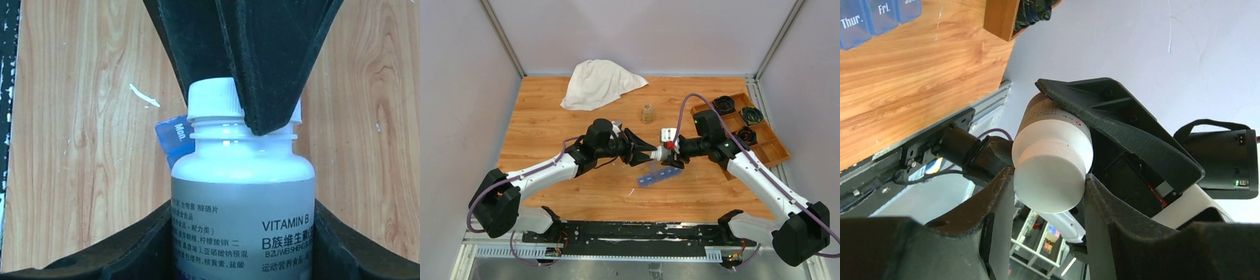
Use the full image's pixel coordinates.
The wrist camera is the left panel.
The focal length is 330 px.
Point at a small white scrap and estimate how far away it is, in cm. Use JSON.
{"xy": [144, 97], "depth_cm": 30.9}
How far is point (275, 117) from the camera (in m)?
0.096
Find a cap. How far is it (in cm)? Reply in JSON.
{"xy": [213, 98], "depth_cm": 9.8}
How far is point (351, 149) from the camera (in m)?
0.346
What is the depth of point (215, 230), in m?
0.094
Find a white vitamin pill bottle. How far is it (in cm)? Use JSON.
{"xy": [242, 248], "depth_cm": 9.3}
